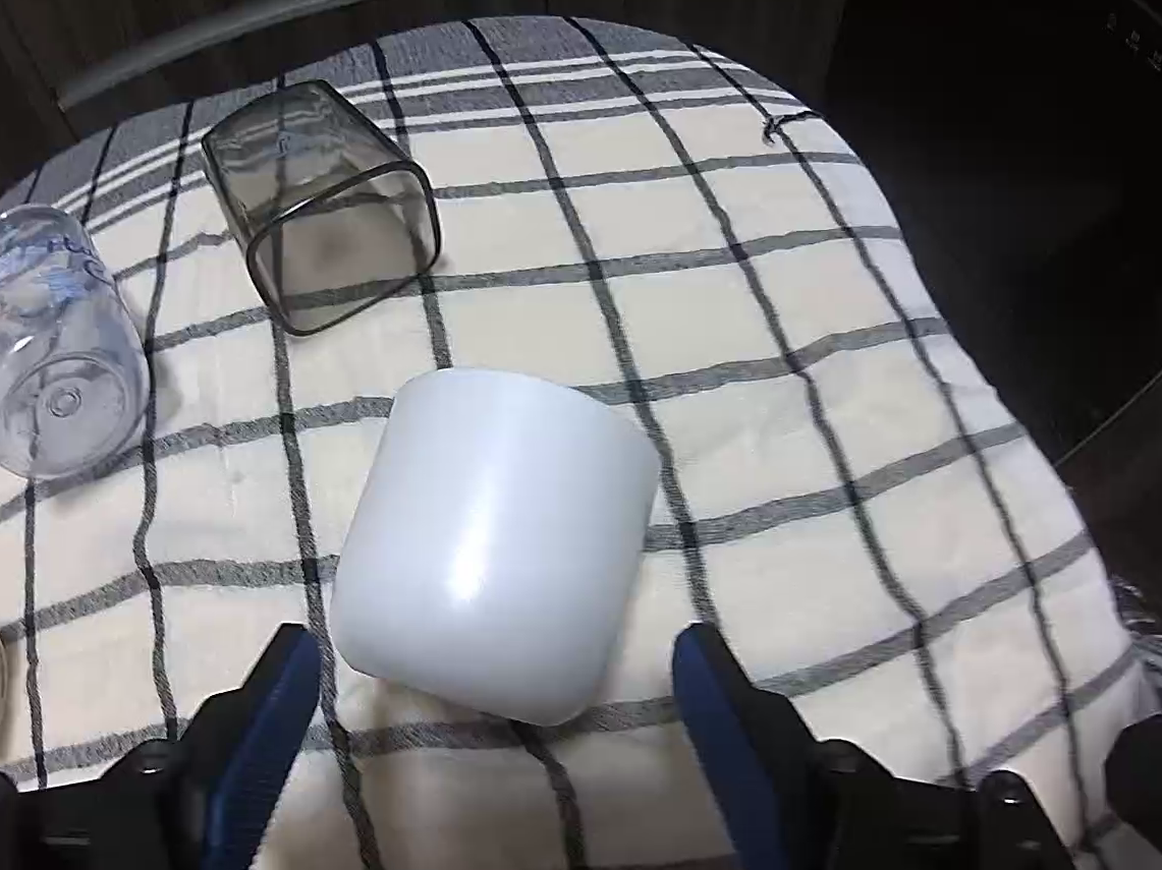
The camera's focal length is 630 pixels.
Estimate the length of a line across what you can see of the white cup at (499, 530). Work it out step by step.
True size: about 6.5 cm
Edge pixels: (446, 697), (547, 382)
Apparent size = sqrt((547 - 446)^2 + (697 - 382)^2) = 331 px
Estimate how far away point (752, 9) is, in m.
0.598
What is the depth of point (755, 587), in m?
0.167
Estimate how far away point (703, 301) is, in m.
0.212
